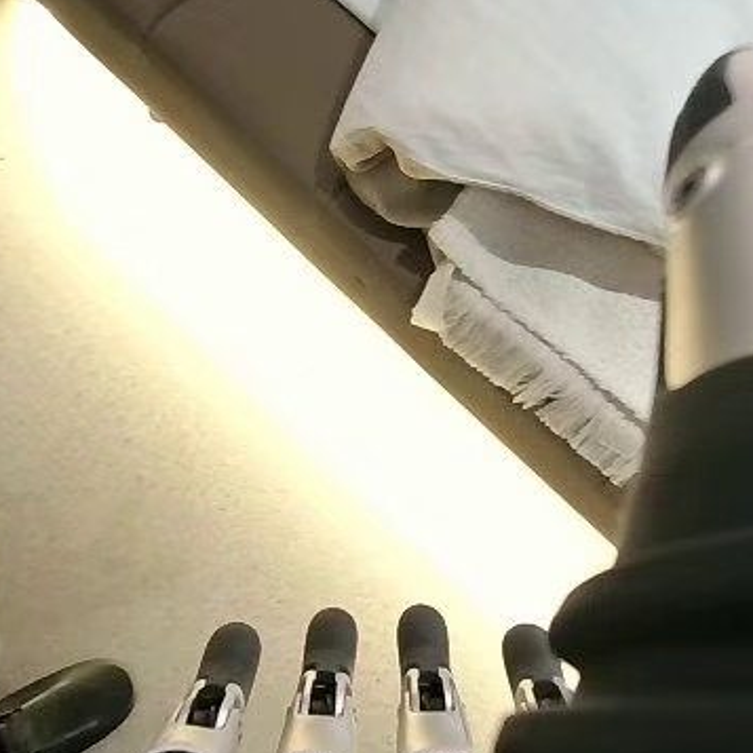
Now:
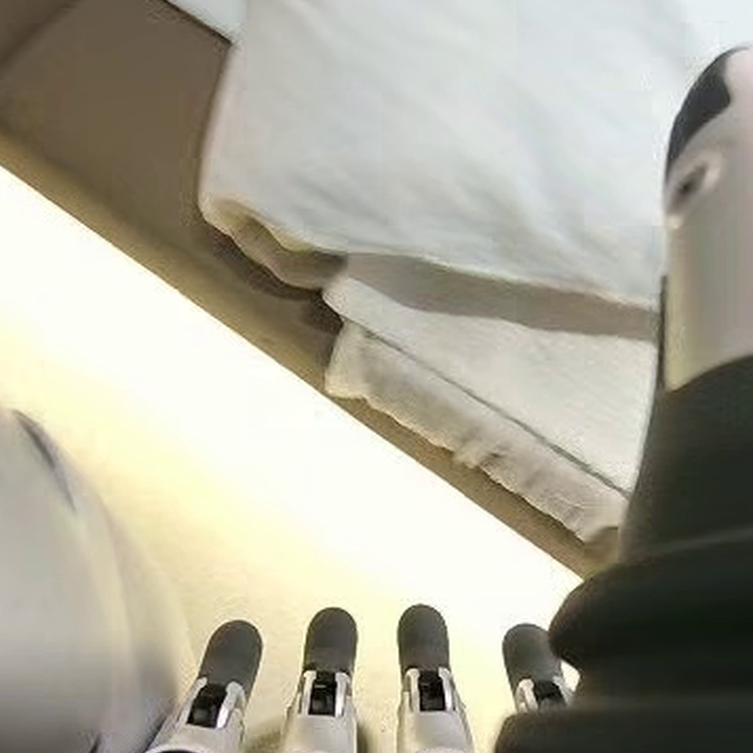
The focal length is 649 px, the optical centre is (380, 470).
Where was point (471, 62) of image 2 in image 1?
[593, 33]
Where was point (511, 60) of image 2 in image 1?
[626, 35]
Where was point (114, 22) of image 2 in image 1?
out of view
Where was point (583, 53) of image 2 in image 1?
[685, 38]
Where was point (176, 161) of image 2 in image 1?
[305, 106]
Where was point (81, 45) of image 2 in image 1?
out of view
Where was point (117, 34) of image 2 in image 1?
out of view
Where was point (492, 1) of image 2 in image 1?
out of view
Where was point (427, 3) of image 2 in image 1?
out of view
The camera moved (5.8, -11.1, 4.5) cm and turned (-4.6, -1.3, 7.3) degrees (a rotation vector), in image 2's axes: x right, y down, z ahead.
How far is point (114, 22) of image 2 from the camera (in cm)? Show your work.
Same point in image 1: out of view, so can't triangulate
Depth by eye ≈ 47.9 cm
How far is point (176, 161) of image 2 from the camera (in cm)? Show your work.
Same point in image 1: (305, 106)
Lens distortion: small
With the camera's turn undone = (305, 106) rotated by (4.6, 1.3, -7.3) degrees = (265, 48)
Disparity in y = 48 − 161 = -113 px
Pixels from centre = 48 − 470 = -422 px
Depth = (focal length × move down − pixels from centre × move ahead) / disparity = (649 × (-11.1) − (-422) × 4.5) / (-113) = (-7203.9 − (-1899)) / (-113) = -5304.9 / (-113) = 46.9 cm
